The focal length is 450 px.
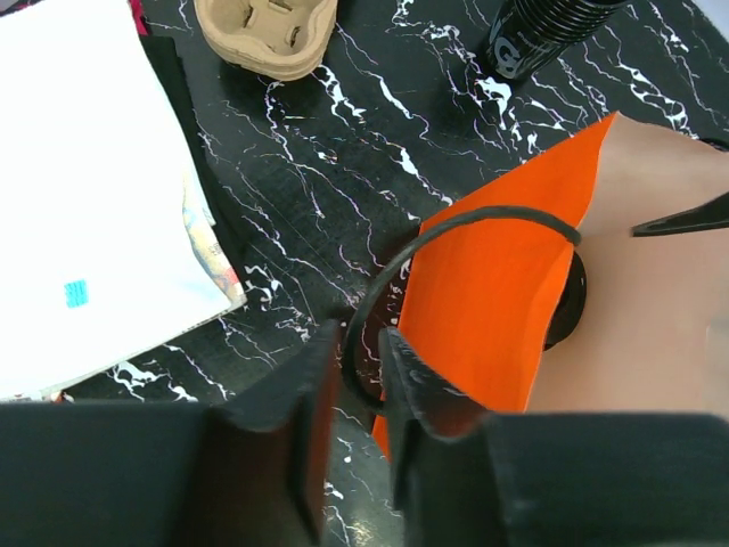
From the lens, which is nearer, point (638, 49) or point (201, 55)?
point (201, 55)

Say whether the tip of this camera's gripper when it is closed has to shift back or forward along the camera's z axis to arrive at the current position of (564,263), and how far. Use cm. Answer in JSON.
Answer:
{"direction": "forward", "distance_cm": 3.4}

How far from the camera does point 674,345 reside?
0.820ft

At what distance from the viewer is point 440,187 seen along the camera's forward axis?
1.457ft

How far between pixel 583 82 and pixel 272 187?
352 millimetres

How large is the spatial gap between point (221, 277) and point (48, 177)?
0.497 feet

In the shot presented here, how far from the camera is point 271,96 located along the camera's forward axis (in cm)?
42.3

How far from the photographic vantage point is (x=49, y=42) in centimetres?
33.2

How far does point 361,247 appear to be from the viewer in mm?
428

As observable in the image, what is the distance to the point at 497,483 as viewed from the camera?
0.103 feet

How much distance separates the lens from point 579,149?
0.197 meters

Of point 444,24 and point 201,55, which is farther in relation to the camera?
point 444,24

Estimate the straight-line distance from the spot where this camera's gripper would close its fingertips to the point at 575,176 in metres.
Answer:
0.120

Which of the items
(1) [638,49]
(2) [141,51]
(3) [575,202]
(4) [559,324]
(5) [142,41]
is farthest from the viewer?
(1) [638,49]

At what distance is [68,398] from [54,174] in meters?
0.189

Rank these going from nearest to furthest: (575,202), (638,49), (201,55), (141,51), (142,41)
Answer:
(575,202) → (141,51) → (142,41) → (201,55) → (638,49)

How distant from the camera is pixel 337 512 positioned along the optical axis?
411 mm

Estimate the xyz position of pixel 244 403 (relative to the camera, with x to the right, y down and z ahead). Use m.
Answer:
(-0.022, 0.023, 0.080)

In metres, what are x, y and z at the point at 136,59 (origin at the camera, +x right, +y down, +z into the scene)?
(-0.181, -0.171, 0.345)

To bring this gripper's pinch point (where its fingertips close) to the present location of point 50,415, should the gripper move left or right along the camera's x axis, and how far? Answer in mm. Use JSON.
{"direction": "left", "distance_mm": 22}

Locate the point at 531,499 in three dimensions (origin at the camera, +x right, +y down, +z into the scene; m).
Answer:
(0.011, 0.015, 0.030)

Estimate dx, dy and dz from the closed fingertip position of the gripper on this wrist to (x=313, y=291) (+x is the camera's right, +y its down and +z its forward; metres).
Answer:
(-0.047, -0.007, 0.270)

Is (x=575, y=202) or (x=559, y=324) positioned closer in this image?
(x=575, y=202)

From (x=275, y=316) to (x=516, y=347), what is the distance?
264mm

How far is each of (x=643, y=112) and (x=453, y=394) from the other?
532 millimetres

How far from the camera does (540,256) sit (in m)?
0.197

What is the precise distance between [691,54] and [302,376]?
621 mm
